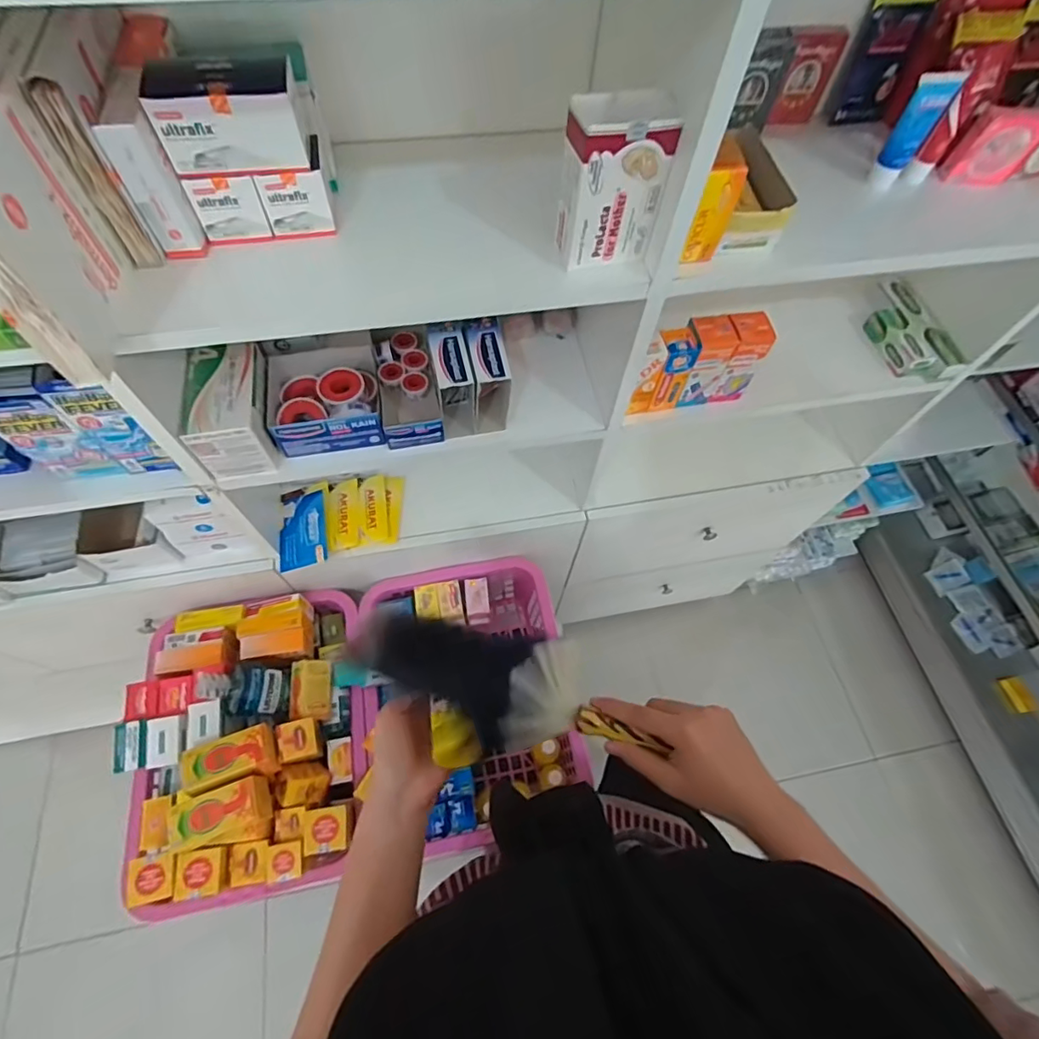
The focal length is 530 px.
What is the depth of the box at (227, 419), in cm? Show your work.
Edge pixels: (229, 345), (229, 477)
True size ~ 15.0 cm
Size in the image = 477 - 345 = 132 px
Depth = focal length * true size / size in the image = 530 * 15.0 / 132 = 60.2 cm
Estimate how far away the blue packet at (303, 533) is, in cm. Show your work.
Edge pixels: (301, 492), (304, 568)
True size ~ 11.5 cm
Size in the image = sqrt((304 - 301)**2 + (568 - 492)**2) = 76 px
Depth = focal length * true size / size in the image = 530 * 11.5 / 76 = 80.2 cm
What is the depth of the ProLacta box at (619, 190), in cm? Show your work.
Edge pixels: (629, 89), (612, 263)
True size ~ 14.4 cm
Size in the image = sqrt((629 - 612)**2 + (263 - 89)**2) = 175 px
Depth = focal length * true size / size in the image = 530 * 14.4 / 175 = 43.6 cm
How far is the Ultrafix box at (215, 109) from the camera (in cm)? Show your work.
Edge pixels: (145, 115), (307, 115)
True size ~ 12.7 cm
Size in the image = 307 - 145 = 162 px
Depth = focal length * true size / size in the image = 530 * 12.7 / 162 = 41.5 cm
